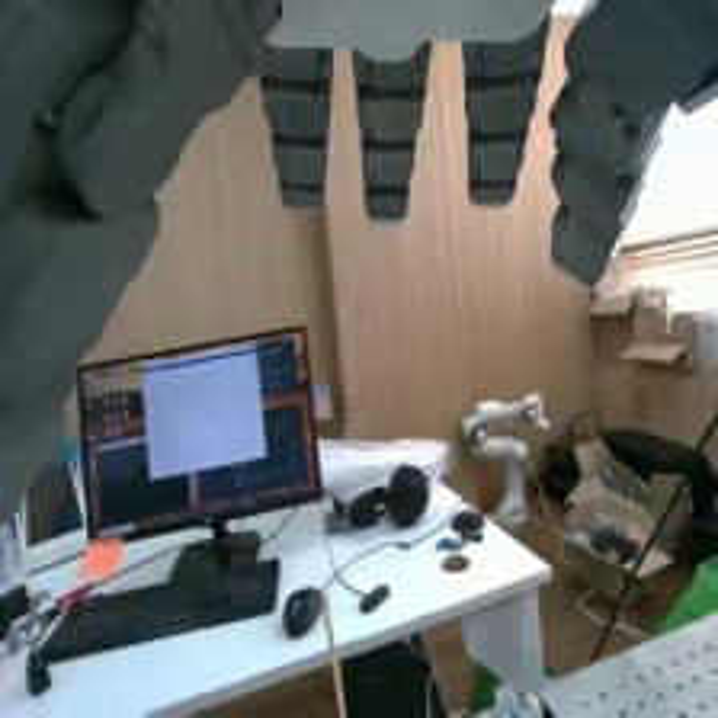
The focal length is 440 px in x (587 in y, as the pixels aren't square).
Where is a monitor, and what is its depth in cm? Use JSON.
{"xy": [200, 434], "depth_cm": 103.7}
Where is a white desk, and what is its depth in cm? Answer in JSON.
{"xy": [431, 584], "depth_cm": 83.9}
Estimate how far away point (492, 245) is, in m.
2.93
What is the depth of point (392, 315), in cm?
272.5
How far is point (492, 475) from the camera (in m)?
2.96
